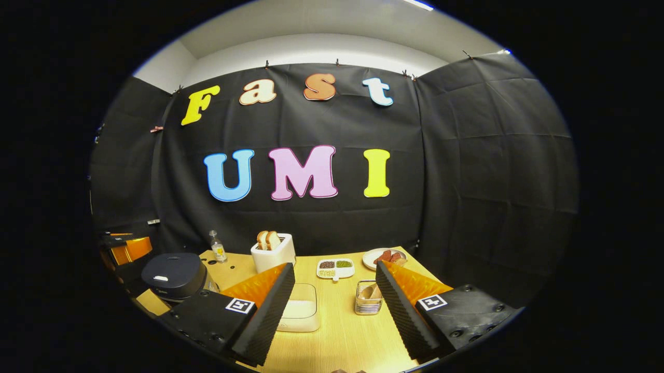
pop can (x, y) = no pop can in view
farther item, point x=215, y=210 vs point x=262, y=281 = point x=215, y=210
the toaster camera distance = 53 centimetres
